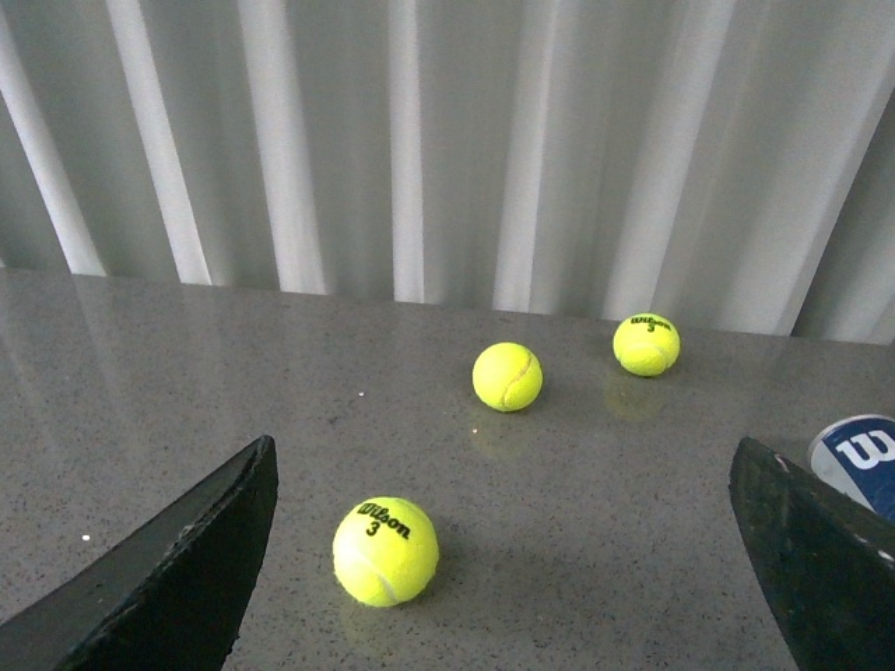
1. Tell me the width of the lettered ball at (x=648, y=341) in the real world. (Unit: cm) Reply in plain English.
For the lettered ball at (x=648, y=341), the width is 6.9 centimetres.
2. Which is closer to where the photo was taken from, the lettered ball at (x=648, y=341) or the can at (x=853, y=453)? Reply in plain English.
The lettered ball at (x=648, y=341) and the can at (x=853, y=453) differ in depth, and the closer of them is the can.
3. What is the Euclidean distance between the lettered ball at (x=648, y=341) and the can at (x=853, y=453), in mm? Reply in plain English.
The lettered ball at (x=648, y=341) and the can at (x=853, y=453) are 235 millimetres apart.
